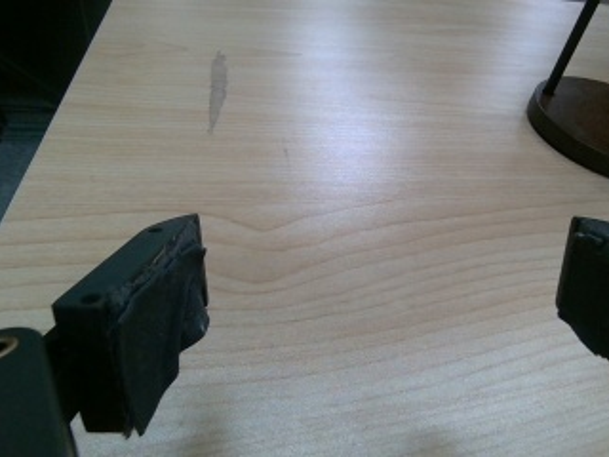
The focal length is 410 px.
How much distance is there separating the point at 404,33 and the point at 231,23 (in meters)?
0.14

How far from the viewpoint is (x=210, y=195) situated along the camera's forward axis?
17.4cm

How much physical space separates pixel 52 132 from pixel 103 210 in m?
0.06

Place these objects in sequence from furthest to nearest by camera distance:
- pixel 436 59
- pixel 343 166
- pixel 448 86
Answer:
pixel 436 59 → pixel 448 86 → pixel 343 166

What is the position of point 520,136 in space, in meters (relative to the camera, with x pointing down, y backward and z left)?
(-0.054, -0.231, -0.127)

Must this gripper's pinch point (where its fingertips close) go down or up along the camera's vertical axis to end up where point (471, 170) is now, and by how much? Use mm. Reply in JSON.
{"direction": "up", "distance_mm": 36}

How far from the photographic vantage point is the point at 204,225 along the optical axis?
0.16 metres

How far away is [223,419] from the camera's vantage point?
113mm

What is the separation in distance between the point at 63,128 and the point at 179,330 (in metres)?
0.16

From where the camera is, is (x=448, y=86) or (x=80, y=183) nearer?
(x=80, y=183)

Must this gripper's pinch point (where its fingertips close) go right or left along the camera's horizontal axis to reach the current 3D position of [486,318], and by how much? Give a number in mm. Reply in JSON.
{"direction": "right", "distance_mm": 44}

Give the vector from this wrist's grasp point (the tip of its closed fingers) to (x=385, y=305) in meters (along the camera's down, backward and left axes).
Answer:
(0.021, -0.031, -0.008)

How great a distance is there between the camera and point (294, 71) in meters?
0.26

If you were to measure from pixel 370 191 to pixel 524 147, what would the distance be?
10.7cm

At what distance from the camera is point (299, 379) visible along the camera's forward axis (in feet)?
0.40

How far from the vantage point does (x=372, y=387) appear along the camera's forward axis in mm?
121

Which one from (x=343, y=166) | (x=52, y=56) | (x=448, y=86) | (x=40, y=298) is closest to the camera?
(x=40, y=298)

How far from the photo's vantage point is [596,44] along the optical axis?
0.36 metres

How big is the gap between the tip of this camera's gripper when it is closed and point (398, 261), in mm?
49

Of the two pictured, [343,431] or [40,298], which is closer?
[343,431]

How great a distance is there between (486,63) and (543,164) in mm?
128

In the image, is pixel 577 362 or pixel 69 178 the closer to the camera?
pixel 577 362

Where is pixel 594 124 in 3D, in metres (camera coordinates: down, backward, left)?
(-0.061, -0.226, -0.170)

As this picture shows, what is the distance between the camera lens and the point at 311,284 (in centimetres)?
14.6

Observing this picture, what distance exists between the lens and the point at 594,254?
7.9 centimetres

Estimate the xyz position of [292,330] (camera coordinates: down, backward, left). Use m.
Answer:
(0.033, -0.133, 0.004)

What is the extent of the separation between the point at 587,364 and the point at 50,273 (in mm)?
182
